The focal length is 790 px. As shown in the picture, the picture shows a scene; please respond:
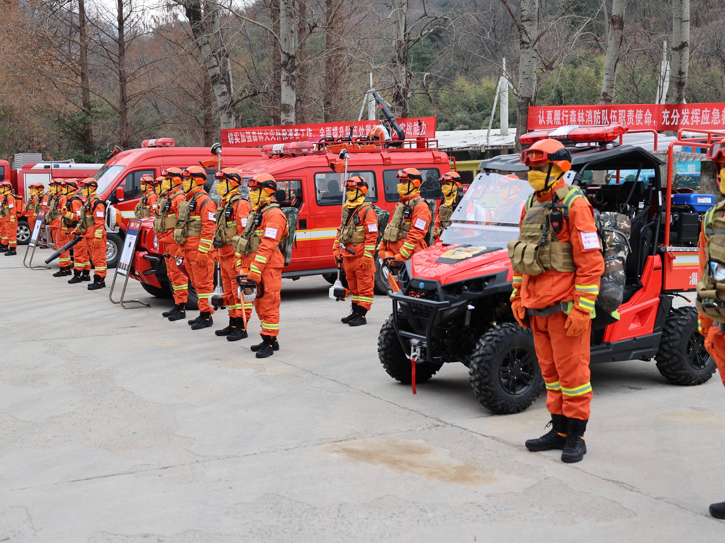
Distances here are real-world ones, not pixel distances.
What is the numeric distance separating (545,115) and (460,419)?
13.1 meters

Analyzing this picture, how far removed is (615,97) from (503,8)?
14527mm

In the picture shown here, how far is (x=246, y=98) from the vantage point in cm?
2146

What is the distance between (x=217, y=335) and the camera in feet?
33.4

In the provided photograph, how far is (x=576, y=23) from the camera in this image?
124 ft

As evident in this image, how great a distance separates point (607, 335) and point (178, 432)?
3815mm

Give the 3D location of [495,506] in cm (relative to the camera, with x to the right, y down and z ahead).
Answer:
(79, 141, 480)

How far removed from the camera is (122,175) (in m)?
16.9

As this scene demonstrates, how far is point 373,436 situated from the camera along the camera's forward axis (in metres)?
6.15

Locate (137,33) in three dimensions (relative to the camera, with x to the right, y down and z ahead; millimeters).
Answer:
(-9669, -10271, 33338)

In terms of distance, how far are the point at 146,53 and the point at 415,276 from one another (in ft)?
149

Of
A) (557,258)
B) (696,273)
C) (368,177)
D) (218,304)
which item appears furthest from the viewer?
(368,177)

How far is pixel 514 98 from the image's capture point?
4398 cm

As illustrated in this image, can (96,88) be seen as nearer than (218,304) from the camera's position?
No

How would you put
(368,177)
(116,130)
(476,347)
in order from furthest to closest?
(116,130) → (368,177) → (476,347)

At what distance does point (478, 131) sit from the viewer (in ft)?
111

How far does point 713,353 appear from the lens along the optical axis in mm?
4783

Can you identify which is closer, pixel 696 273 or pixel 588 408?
pixel 588 408

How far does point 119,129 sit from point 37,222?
19.4 meters

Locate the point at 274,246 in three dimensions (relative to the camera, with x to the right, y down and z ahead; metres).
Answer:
(-1.01, -0.29, 8.96)

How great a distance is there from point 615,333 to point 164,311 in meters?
7.25

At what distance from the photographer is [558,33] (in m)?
22.9

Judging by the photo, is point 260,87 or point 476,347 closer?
point 476,347
